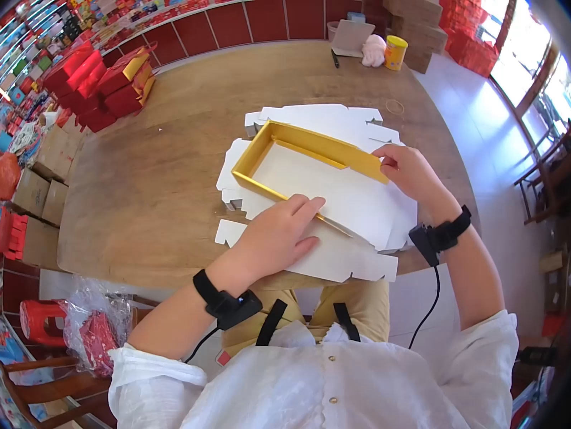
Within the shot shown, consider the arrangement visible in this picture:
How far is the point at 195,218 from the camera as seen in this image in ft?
1.405

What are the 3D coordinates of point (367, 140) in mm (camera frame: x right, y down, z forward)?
(172, -153, 417)

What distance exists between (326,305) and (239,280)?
15.15 inches

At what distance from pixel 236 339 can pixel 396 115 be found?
68.2cm

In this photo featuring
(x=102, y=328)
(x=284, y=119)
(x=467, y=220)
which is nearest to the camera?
(x=467, y=220)

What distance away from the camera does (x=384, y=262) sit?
0.333m

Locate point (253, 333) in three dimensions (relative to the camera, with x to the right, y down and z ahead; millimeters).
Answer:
(-68, 267, 438)

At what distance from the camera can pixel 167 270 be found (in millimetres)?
395

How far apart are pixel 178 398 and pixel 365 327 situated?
0.431 meters

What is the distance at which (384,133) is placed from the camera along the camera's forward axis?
42.5 centimetres

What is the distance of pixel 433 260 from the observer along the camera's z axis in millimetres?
286

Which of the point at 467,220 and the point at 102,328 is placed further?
the point at 102,328

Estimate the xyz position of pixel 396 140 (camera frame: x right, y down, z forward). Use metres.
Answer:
(0.246, -0.160, 0.418)

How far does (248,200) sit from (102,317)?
2.490ft

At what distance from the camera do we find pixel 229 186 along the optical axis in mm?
404

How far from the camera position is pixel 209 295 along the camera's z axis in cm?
23.9

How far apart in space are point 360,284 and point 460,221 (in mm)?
374

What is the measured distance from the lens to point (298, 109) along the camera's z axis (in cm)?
46.1

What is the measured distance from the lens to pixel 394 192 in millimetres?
361

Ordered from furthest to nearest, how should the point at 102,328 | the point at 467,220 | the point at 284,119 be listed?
the point at 102,328 → the point at 284,119 → the point at 467,220

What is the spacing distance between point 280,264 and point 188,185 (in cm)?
30.4
